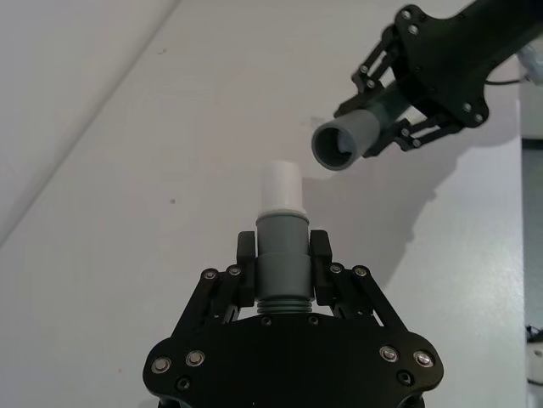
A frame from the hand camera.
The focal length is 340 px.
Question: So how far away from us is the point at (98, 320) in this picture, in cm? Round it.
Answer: 27 centimetres or so.

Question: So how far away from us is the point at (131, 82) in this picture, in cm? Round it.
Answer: 47 centimetres or so.

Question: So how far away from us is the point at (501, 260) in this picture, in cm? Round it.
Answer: 29 centimetres or so.

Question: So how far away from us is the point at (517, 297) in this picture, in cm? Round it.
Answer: 27 centimetres or so.

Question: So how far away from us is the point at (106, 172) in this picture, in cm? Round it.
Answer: 37 centimetres or so.

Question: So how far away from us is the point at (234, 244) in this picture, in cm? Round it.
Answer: 31 centimetres or so.

